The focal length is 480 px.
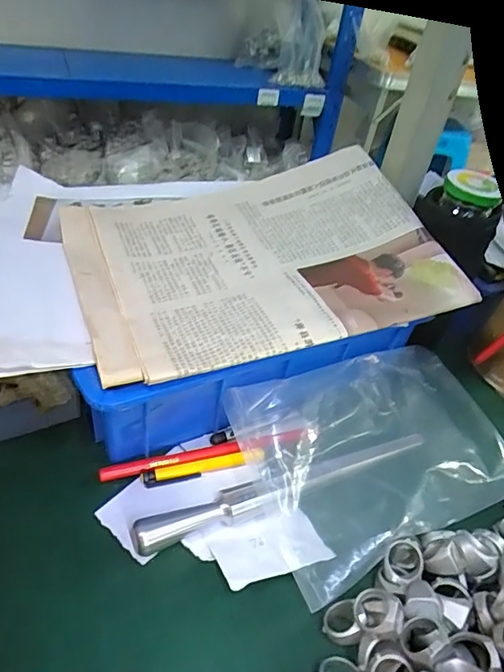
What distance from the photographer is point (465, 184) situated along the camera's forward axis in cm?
38.7

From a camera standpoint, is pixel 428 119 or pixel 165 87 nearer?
pixel 428 119

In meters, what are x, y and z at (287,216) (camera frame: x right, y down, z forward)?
(0.030, -0.101, 0.407)

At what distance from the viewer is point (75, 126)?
1676 millimetres

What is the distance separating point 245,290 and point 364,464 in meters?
0.158

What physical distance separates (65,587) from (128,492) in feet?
0.213

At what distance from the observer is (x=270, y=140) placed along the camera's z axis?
1713 millimetres

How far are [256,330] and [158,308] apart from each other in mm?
69

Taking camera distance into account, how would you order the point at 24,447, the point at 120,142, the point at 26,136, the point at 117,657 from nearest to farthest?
1. the point at 117,657
2. the point at 24,447
3. the point at 120,142
4. the point at 26,136

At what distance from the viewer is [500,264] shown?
17.92 inches

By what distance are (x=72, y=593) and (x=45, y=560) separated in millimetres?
28

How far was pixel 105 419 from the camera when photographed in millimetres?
354

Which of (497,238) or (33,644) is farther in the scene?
(497,238)

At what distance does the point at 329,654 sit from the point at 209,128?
161.0 centimetres

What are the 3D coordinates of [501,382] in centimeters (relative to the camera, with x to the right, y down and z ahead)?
(23.2, 4.3, 44.6)

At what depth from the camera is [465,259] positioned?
0.415 meters

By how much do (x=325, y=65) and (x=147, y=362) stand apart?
4.808ft

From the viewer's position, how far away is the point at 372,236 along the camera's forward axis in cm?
39.1

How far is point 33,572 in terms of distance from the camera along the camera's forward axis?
0.294 metres

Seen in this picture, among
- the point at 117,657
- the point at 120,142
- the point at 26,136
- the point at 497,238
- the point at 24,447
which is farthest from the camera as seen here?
the point at 26,136

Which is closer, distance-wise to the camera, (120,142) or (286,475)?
(286,475)

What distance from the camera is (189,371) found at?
0.926ft

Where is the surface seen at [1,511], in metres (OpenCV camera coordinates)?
(-0.163, 0.114, 0.314)
